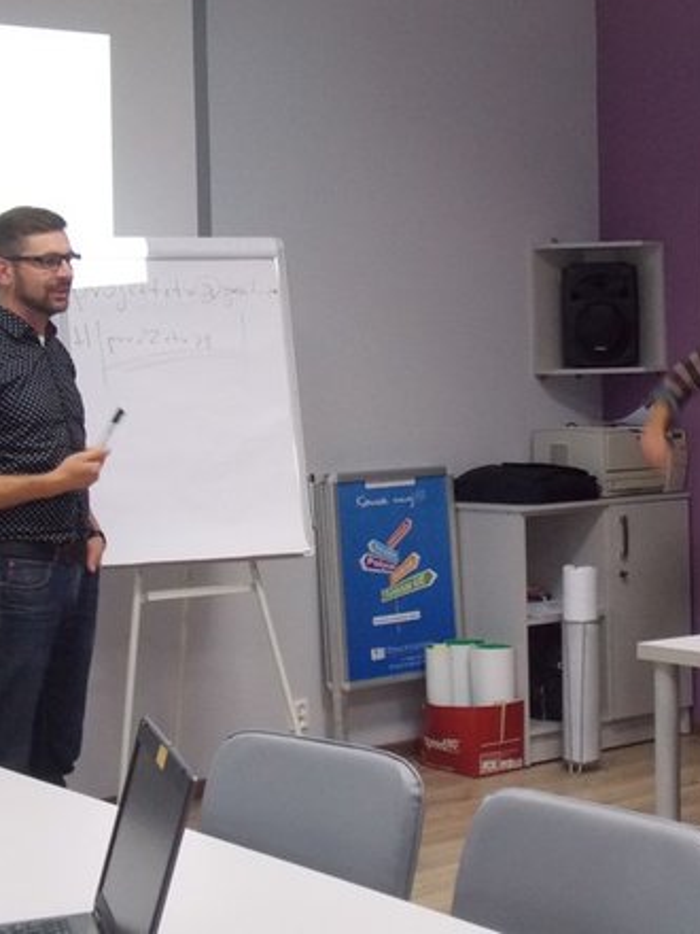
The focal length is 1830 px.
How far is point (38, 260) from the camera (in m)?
4.228
